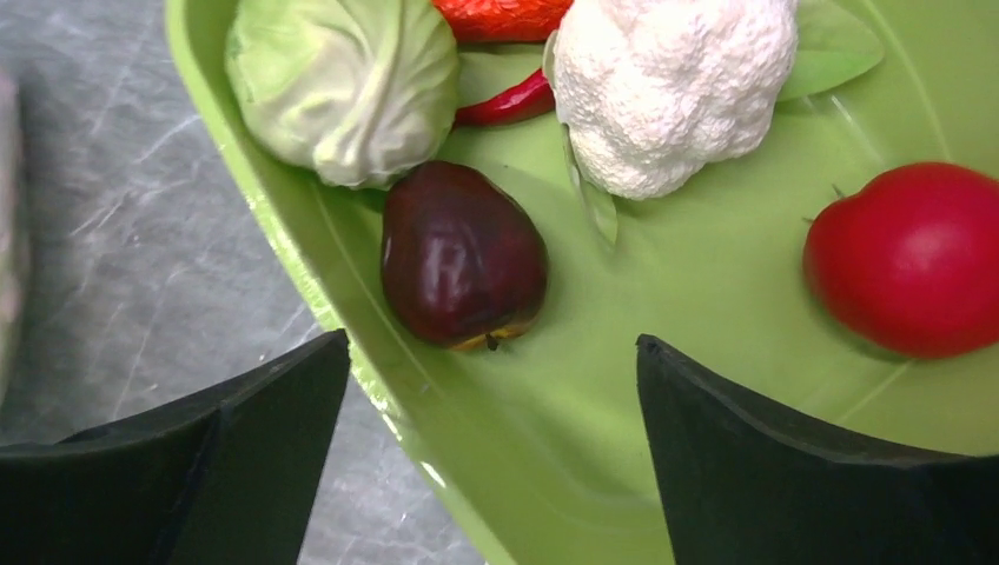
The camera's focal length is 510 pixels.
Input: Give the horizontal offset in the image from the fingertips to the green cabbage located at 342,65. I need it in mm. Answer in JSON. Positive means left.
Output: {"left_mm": 56}
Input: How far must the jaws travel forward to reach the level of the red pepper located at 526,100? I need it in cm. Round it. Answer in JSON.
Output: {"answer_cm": 15}
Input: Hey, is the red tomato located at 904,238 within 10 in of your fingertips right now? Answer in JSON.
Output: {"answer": true}
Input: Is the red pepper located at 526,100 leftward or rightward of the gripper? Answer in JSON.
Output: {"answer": "right"}
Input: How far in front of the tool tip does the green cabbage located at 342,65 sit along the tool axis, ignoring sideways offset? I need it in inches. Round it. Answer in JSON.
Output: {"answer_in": 4}
